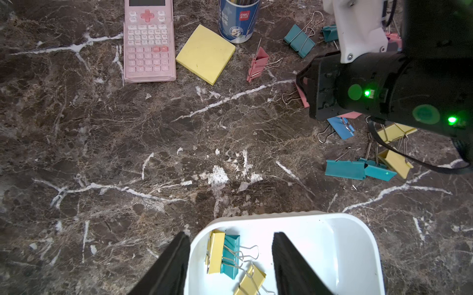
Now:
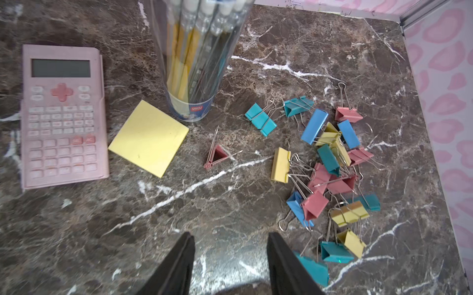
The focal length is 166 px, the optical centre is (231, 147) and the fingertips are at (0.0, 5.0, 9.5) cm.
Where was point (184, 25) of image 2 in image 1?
out of view
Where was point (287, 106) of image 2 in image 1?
[326, 30]
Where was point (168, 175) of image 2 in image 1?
[218, 84]
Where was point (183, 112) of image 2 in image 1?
[232, 24]
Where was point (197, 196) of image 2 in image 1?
[241, 103]
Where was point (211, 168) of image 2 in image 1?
[252, 82]
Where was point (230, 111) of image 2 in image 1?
[270, 36]
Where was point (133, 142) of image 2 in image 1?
[193, 55]
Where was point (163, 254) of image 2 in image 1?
[213, 143]
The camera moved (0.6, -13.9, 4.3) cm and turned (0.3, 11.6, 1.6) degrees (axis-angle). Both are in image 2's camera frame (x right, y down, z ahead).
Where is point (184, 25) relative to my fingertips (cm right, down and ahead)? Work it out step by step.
Match in image 1: out of view, so can't triangulate
Estimated depth ≈ 9.1 cm
Right of the camera ≈ -2.5 cm
Down from the camera ≈ -6.2 cm
From the fingertips = (right, down, depth) - fingertips = (-2.5, -6.2, 9.1) - (0.0, 5.0, 9.5) = (-2.5, -11.2, -0.4) cm
Between the fingers? no
